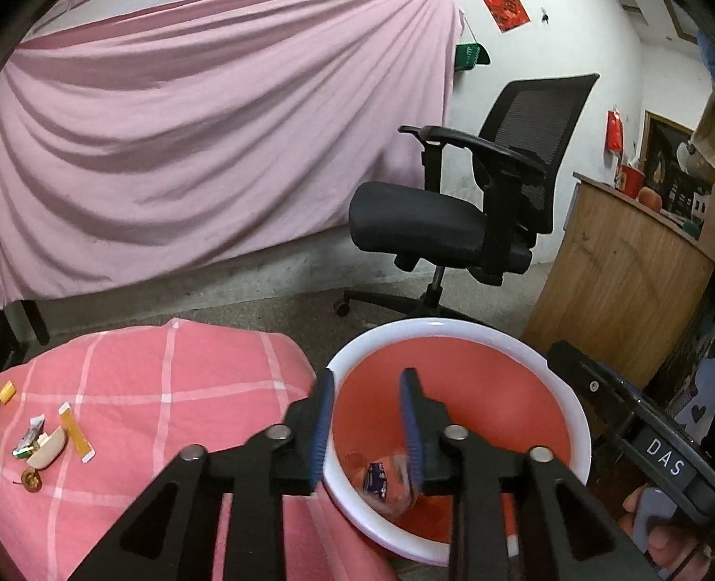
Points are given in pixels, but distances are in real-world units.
Q: What's the spatial distance between the spot at pixel (252,289) and the spot at pixel (507,190)? Reply in plain English.
A: It's about 95.4 centimetres.
Q: In terms of depth, which comes first from the camera: the spot at pixel (166,420) or the spot at pixel (483,428)? Reply in plain English.
A: Closer: the spot at pixel (166,420)
Q: Assess if the spot at pixel (507,190) is at a larger distance from the camera than the spot at pixel (544,418).
A: Yes
Q: With the spot at pixel (247,119) as zero, what's the depth of the spot at pixel (252,289)? Reply in plain English.
A: Approximately 36.9 centimetres.
